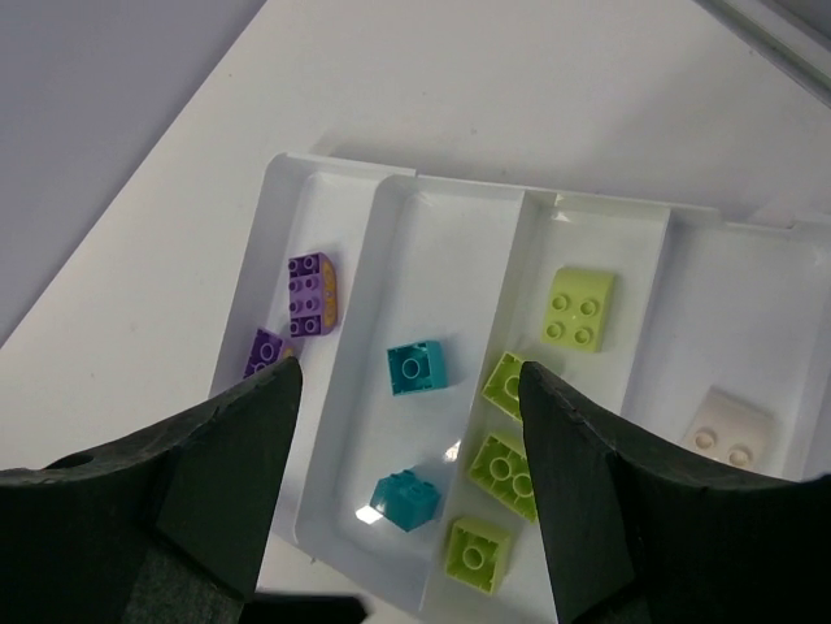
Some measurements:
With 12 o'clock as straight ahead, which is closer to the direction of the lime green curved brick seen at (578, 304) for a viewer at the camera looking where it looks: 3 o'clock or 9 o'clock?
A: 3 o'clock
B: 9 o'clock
A
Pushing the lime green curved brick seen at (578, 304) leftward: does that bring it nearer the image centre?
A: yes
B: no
A
